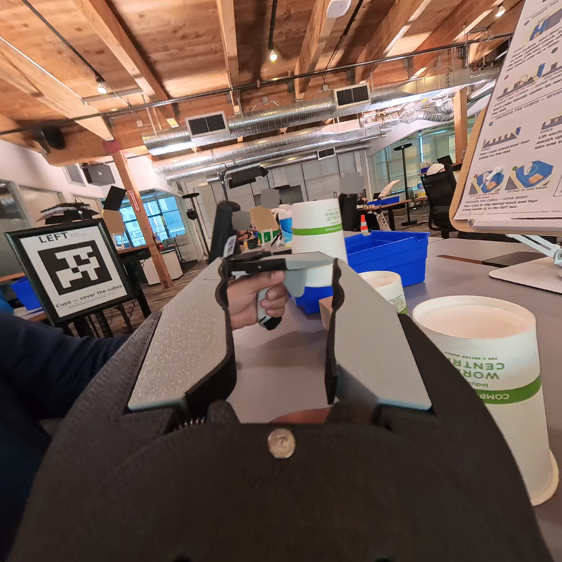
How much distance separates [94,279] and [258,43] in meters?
4.401

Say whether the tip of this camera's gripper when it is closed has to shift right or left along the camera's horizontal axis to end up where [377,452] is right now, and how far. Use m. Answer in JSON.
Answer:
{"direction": "right", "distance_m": 0.020}

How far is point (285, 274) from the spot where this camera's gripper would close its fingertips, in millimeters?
170

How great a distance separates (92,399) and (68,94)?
5.274 meters

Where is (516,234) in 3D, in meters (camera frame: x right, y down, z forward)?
(0.368, -0.073, 0.369)

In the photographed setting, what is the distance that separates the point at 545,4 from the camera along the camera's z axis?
0.360m

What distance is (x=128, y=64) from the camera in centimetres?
284.4

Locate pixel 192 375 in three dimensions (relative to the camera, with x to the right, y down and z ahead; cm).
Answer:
(-2.5, 2.7, 6.7)

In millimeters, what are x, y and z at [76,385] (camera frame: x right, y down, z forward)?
(-300, 153, 345)

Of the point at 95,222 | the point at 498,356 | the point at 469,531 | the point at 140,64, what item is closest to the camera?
the point at 469,531

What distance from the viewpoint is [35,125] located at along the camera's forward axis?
3535 mm

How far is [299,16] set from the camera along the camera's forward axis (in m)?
3.190

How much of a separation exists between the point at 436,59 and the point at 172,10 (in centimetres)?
501.2

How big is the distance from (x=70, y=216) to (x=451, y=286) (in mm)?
2256

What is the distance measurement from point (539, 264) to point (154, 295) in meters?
5.321

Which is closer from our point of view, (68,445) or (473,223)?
(68,445)

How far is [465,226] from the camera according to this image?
437 millimetres

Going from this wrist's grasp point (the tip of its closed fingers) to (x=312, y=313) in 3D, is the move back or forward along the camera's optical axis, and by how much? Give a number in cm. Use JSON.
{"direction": "forward", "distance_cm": 32.1}

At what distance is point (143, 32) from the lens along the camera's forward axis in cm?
286.1

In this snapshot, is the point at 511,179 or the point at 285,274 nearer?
the point at 285,274

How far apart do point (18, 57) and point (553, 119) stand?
4.759m

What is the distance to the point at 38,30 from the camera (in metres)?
2.554

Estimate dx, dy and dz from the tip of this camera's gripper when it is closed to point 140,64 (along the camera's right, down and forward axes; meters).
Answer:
(-1.815, -2.774, 2.884)

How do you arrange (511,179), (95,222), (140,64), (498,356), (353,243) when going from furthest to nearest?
(140,64)
(95,222)
(353,243)
(511,179)
(498,356)

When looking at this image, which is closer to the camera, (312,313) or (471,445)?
(471,445)

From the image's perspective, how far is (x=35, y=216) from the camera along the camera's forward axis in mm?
3948

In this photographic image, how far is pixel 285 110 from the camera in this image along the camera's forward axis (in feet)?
14.097
